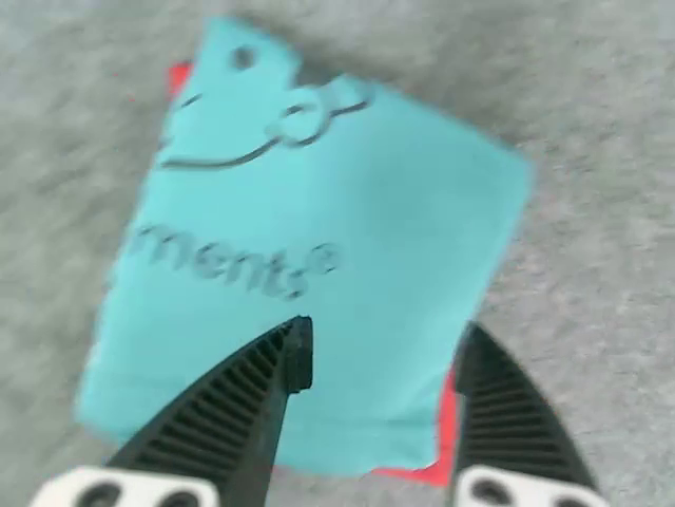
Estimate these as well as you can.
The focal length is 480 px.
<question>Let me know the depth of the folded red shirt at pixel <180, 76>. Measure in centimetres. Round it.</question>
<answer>19 cm</answer>
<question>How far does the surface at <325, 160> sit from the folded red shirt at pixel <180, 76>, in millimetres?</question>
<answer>68 mm</answer>
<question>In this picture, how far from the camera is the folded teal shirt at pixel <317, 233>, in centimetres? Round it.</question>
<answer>19 cm</answer>
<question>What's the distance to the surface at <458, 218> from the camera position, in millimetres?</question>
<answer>198 mm</answer>
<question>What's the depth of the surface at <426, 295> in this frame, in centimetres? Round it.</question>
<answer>20 cm</answer>
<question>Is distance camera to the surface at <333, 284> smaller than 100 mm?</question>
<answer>no</answer>
